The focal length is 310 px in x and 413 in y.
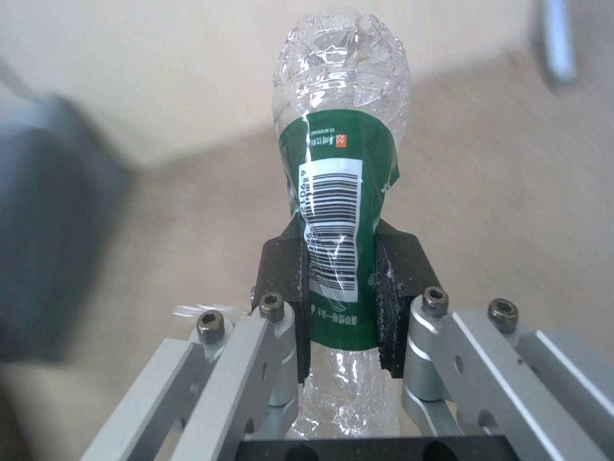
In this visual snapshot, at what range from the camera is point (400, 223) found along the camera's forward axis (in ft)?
2.069

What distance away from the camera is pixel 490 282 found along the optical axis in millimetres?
512

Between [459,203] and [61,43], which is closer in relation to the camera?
[459,203]

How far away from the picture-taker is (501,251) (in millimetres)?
526

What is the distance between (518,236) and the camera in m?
0.524

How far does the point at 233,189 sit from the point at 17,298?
21.48 inches

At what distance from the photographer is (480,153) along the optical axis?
62.4 cm

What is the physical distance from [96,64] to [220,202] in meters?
0.412

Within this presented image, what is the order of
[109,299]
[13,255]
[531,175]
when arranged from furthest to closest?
1. [109,299]
2. [13,255]
3. [531,175]

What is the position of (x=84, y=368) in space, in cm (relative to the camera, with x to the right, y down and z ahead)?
(-60.6, 27.7, 83.3)

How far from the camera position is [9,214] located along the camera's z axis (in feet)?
2.301

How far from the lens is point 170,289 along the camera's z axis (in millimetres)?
861

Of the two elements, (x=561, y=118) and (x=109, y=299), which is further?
(x=109, y=299)

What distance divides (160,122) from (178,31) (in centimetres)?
27.0

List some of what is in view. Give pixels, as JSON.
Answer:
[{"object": "clear plastic bottle", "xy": [341, 192]}]

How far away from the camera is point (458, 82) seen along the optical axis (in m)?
0.721

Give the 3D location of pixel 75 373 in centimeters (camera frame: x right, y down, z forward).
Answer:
(-62.8, 28.5, 82.7)

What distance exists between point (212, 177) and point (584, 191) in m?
0.913
